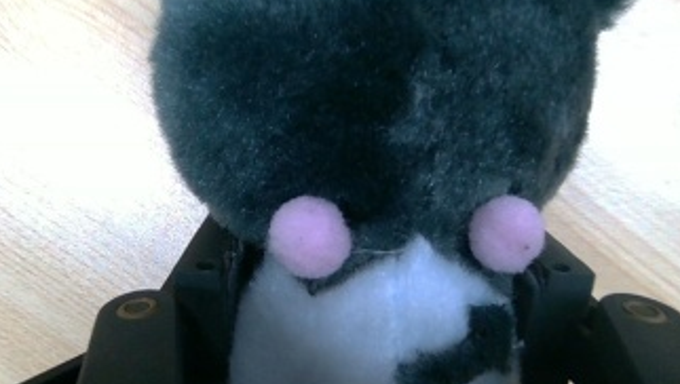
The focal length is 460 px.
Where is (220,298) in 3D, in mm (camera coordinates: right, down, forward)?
(-19, 17, 72)

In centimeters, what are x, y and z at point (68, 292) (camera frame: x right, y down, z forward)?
(-8.1, 3.0, 13.3)

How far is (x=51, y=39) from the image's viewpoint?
5.00 inches

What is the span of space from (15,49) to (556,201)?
158 mm

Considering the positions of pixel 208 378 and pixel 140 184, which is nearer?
pixel 208 378

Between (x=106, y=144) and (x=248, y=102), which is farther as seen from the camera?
(x=106, y=144)

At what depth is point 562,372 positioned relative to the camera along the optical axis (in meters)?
0.077

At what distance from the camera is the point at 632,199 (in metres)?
0.132

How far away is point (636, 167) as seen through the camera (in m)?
0.131

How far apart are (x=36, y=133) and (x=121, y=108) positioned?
2.6 centimetres

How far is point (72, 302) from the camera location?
13.3 centimetres

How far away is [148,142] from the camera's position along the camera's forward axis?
0.130 m

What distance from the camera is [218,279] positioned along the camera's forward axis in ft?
0.235

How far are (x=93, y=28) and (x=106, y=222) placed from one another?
0.179 feet

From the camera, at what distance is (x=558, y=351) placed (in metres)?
0.076

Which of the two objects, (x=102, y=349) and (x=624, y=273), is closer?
(x=102, y=349)

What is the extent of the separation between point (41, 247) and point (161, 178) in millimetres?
43

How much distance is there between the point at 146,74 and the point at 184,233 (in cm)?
4.6

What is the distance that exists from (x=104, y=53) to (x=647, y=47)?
14.9 cm

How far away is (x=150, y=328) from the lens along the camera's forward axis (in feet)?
0.208

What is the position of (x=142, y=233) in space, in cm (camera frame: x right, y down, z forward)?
(-5.8, 1.2, 13.2)
